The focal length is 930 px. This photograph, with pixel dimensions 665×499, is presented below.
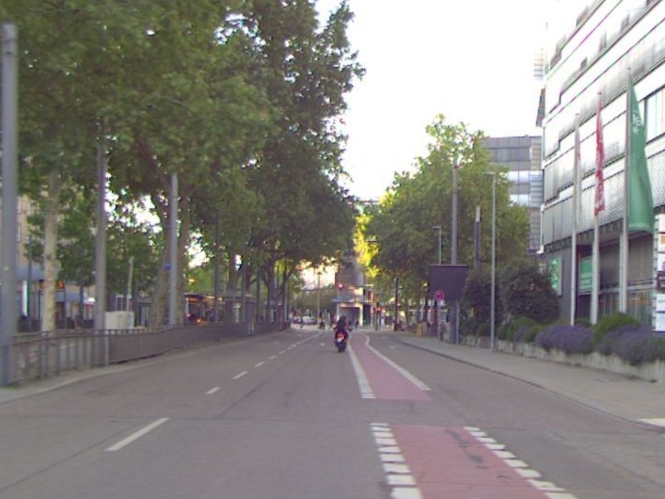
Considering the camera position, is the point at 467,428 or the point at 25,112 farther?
the point at 25,112

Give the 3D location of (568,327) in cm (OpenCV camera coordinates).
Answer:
(796, 251, 3066)

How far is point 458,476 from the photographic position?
8.62 m

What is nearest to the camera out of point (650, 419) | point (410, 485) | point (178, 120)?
point (410, 485)

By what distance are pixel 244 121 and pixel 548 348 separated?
1788 centimetres

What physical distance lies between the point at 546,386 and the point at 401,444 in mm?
10497

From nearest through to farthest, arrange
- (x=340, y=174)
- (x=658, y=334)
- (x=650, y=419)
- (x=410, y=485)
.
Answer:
(x=410, y=485) → (x=650, y=419) → (x=658, y=334) → (x=340, y=174)

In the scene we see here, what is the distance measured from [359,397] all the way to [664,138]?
3325 centimetres

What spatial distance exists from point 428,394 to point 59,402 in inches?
267

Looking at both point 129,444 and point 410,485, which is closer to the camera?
point 410,485

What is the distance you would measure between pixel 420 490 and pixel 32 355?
13290 millimetres

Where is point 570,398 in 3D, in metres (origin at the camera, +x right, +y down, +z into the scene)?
(4.71, 2.82, 17.87)

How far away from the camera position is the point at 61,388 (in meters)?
16.3

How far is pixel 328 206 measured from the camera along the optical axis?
245 feet

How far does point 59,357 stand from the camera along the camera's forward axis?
21026 millimetres

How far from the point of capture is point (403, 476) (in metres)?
8.50

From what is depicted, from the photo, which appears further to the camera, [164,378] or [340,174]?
[340,174]

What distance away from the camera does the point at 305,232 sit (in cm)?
6988

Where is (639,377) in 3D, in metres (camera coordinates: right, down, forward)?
(7.53, 2.98, 22.12)

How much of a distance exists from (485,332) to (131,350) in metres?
28.6

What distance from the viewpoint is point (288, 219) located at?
68.0m

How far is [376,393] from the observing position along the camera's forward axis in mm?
17196

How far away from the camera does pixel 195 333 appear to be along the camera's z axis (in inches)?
1612
